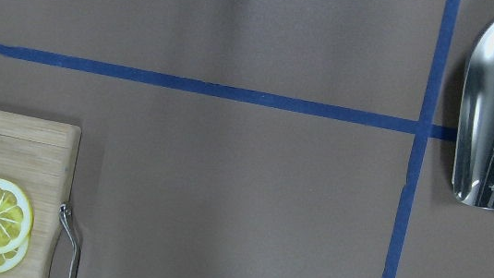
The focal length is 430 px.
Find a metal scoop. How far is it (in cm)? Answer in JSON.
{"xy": [476, 166], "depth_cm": 30.6}
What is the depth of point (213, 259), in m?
0.343
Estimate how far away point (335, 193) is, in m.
0.333
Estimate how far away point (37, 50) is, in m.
0.348
